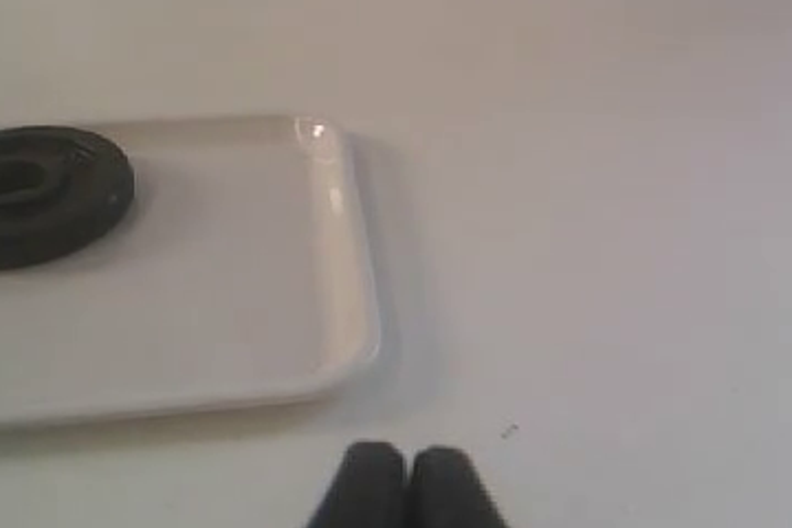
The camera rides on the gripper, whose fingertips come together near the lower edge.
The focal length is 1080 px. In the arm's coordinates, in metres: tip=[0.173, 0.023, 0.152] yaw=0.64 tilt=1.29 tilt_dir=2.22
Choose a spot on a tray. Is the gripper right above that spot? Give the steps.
Tray: pixel (236, 339)
Going straight down, the gripper lands: below the image
Offset right in the image ~ -0.064 m
Offset up in the image ~ 0.219 m
Image right, in the arm's axes = (cos(yaw), sin(yaw)) = (cos(0.64), sin(0.64)) = (0.802, 0.597)
Image up, in the arm's axes = (-sin(yaw), cos(yaw)) = (-0.597, 0.802)
Move = offset right * image right + offset up * image up = -0.064 * (0.802, 0.597) + 0.219 * (-0.597, 0.802) = (-0.182, 0.137) m
Target = tip + move = (0.173, 0.023) + (-0.182, 0.137) = (-0.009, 0.160) m
Length of the move = sqrt((-0.182)**2 + 0.137**2) = 0.228 m
Lined up (within 0.02 m)? 0.228 >= 0.02, so no
